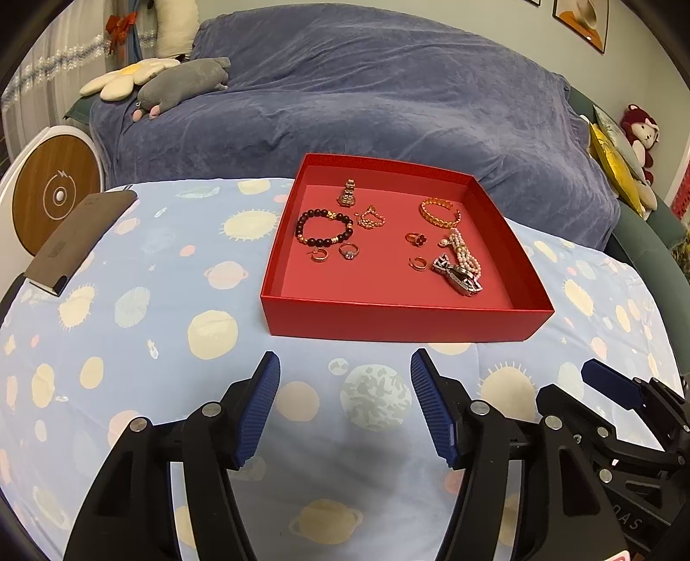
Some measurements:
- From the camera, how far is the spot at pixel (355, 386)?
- 18.4cm
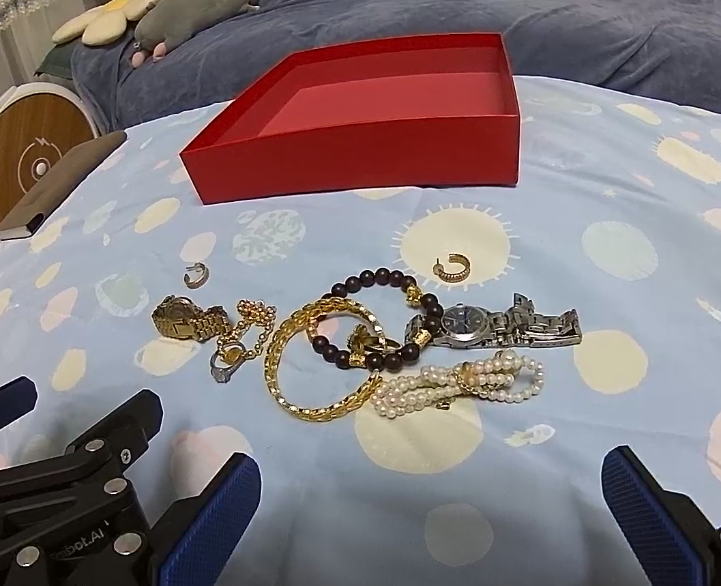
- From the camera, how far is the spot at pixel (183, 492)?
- 15.8cm
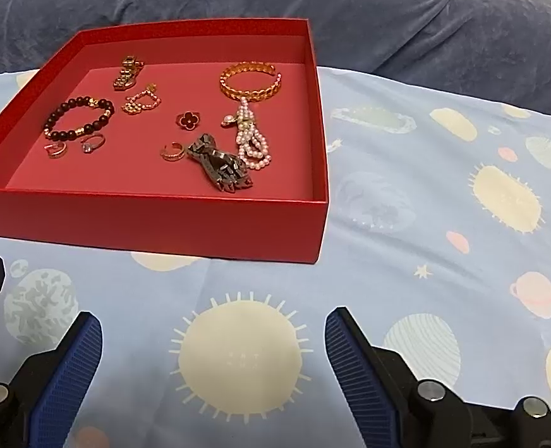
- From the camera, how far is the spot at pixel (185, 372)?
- 17.6cm
